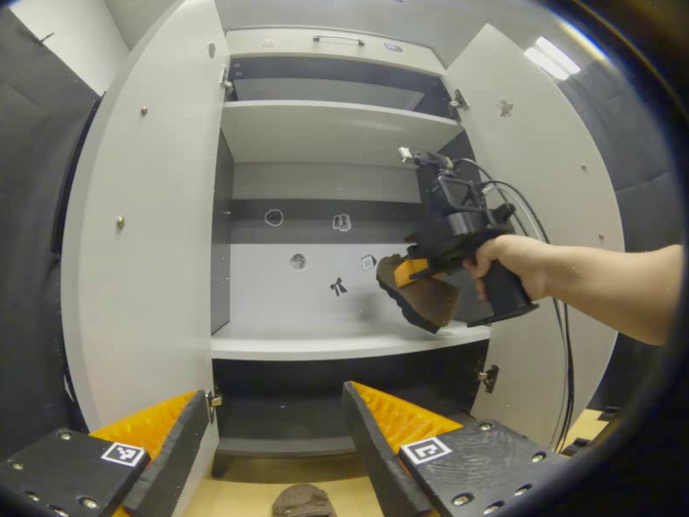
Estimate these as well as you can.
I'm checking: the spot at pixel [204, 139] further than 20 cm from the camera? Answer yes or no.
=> yes
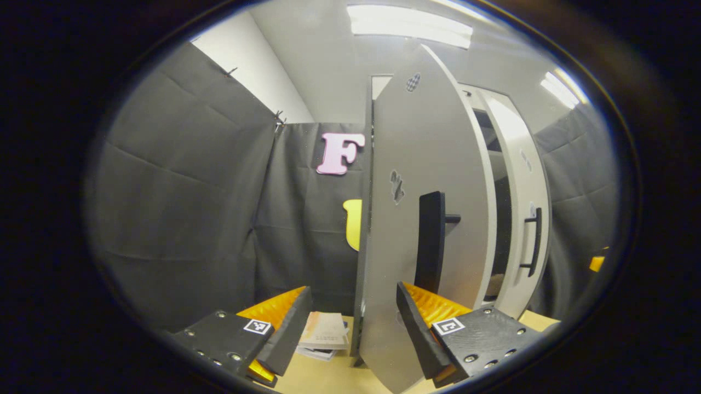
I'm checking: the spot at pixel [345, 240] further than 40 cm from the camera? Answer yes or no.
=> yes
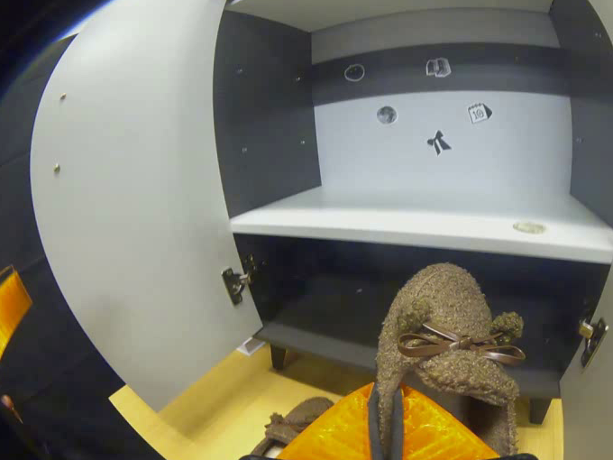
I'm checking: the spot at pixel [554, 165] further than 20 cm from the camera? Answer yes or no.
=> yes
